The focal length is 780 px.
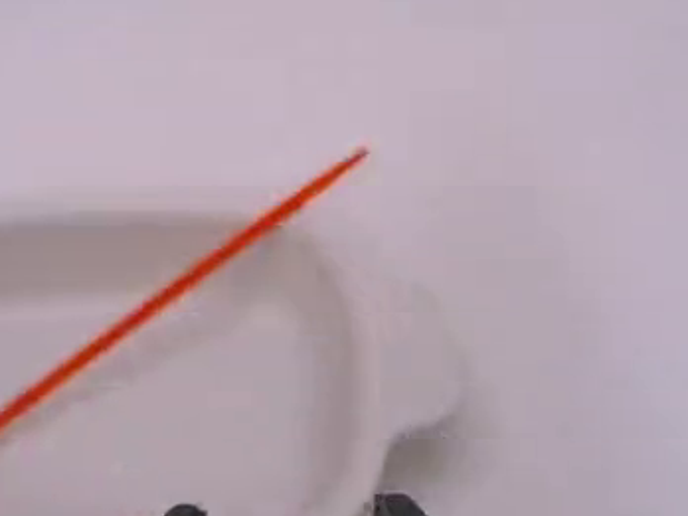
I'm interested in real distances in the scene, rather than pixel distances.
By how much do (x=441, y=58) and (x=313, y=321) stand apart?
0.204m

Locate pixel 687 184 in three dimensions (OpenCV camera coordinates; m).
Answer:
(0.155, -0.033, 0.362)

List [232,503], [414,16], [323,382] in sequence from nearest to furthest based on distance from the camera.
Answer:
[232,503]
[323,382]
[414,16]

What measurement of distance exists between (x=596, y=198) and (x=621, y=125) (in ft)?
0.195

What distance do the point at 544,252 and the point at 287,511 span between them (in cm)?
15.7

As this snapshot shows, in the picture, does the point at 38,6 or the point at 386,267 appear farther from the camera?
the point at 38,6

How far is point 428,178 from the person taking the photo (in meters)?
0.360

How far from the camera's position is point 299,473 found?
0.824 feet

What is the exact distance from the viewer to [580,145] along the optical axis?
1.247 ft

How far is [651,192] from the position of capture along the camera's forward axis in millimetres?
358

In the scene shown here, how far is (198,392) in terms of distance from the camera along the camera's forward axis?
10.77 inches

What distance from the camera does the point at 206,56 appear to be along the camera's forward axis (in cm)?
42.6

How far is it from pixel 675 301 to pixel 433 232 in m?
0.098

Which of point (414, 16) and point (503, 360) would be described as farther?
point (414, 16)

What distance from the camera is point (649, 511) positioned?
252 mm

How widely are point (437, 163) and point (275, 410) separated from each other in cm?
15.4

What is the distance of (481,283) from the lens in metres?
0.316

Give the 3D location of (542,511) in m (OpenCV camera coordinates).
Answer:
(0.063, 0.080, 0.250)

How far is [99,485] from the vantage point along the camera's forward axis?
24.7 cm

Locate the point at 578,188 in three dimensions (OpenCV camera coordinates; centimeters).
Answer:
(10.5, -3.1, 35.8)

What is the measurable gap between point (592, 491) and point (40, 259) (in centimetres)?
21.3

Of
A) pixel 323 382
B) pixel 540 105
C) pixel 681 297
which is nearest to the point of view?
pixel 323 382

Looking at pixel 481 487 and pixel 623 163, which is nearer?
pixel 481 487
